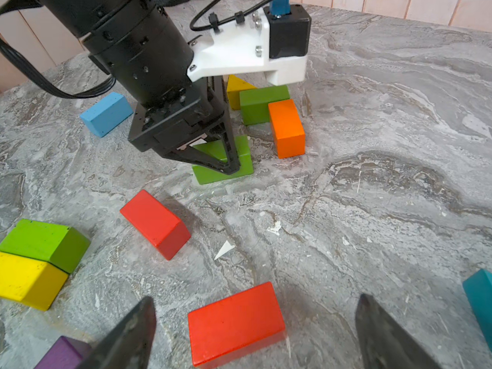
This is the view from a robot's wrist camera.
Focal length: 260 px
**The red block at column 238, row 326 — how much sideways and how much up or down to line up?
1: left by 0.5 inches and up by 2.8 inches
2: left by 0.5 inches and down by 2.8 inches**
2

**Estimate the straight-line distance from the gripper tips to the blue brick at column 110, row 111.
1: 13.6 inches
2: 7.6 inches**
1

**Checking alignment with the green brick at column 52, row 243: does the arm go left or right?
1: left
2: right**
1

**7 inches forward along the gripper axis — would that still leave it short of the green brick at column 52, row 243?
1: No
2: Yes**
1

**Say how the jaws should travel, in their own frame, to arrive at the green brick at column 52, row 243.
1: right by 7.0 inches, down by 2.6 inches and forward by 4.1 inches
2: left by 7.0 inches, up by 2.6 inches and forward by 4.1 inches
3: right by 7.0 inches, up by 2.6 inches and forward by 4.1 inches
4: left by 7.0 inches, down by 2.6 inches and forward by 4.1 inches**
4

